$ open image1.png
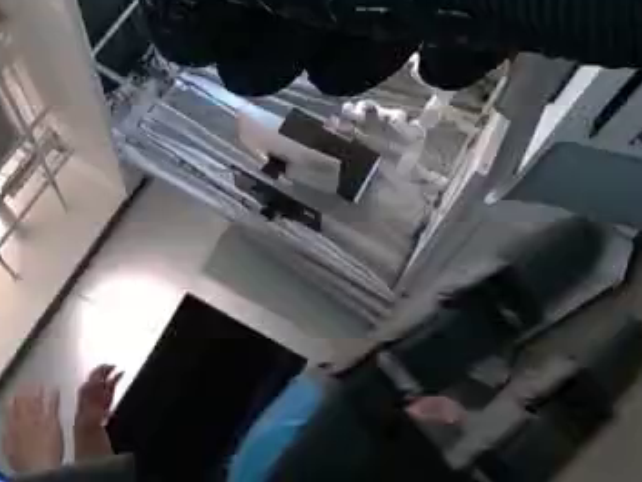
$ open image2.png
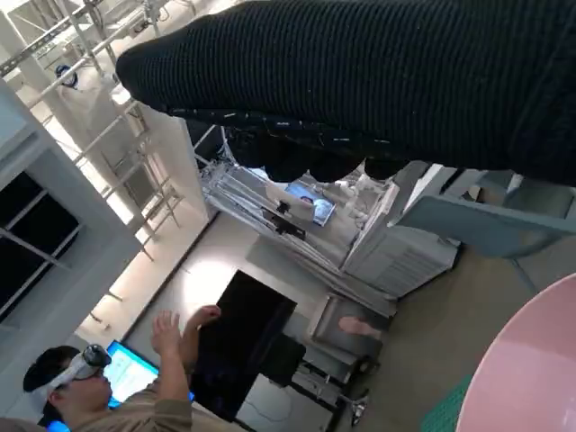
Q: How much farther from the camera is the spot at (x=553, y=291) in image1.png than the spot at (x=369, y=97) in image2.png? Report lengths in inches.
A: 5.2 inches
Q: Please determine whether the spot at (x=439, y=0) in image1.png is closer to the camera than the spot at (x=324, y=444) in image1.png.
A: yes
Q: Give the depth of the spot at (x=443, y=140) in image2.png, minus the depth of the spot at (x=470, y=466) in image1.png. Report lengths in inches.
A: -5.9 inches
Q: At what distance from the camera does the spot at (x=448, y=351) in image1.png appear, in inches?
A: 8.0 inches
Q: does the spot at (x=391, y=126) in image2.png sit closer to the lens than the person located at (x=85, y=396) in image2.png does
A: yes
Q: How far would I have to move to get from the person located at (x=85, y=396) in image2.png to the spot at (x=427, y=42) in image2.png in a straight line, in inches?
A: 46.3 inches
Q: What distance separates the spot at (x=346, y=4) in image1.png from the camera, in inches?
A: 3.3 inches
